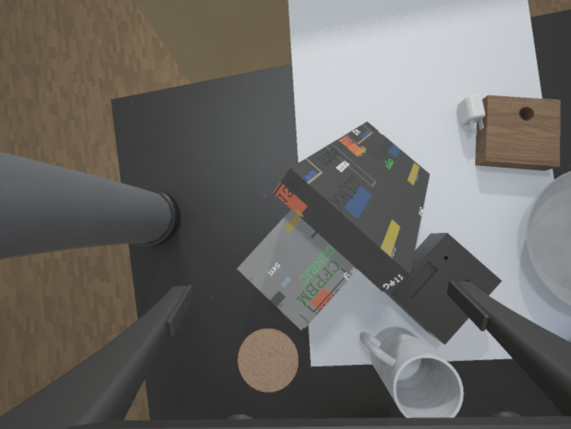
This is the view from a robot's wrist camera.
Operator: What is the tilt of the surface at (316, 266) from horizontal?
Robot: 0°.
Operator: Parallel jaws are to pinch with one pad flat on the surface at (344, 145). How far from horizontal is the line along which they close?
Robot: 40°.
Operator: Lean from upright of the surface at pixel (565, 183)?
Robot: 45°.
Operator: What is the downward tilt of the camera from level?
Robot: 84°.
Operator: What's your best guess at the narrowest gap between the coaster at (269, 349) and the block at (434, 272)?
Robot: 0.153 m.
